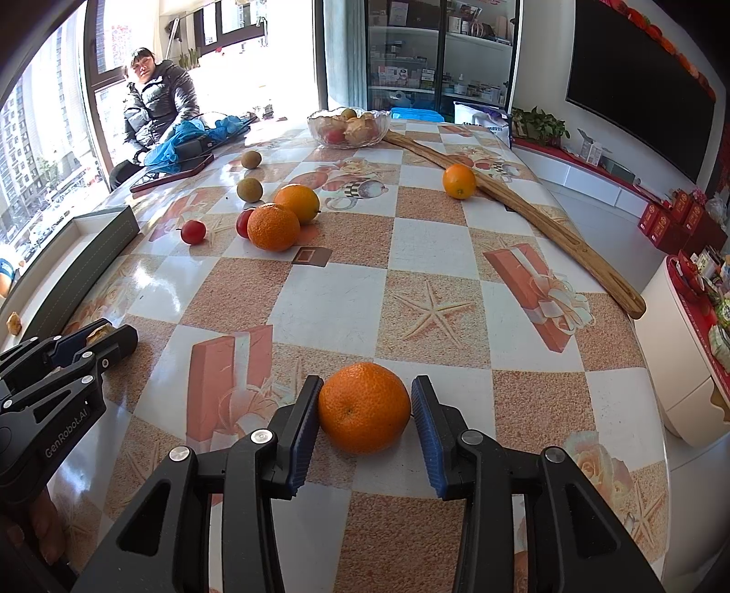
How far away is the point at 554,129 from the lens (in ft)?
4.48

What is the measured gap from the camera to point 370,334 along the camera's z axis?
15.0 cm

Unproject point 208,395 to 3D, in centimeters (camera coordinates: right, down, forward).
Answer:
(-8.2, 4.3, 12.4)

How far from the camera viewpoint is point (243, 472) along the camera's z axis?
5.9cm

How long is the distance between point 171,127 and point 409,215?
1.47 meters

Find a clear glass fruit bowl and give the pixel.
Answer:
[349, 128]

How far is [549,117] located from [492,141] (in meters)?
1.79

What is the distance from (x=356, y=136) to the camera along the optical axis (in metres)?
0.33

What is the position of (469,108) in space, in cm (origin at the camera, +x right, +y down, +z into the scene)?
(57.9, -116.0, 122.2)

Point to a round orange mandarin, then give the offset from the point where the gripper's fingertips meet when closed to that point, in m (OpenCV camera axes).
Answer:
(364, 407), offset (-0.002, -0.003, -0.036)

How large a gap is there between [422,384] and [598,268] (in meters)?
0.19

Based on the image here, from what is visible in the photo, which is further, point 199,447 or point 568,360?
point 568,360

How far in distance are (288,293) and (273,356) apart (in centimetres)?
4.6

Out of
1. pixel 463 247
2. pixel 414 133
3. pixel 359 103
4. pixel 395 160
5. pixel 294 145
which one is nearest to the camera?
pixel 463 247

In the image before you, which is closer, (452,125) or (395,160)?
(395,160)

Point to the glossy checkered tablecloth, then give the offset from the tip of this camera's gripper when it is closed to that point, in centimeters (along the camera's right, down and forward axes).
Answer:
(434, 247), offset (4.7, -8.4, 7.0)

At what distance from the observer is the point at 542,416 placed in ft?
0.38

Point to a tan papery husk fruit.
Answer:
(97, 334)

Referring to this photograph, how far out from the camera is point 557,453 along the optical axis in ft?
0.20

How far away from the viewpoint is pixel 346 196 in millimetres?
248

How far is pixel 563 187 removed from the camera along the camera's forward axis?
1548 mm
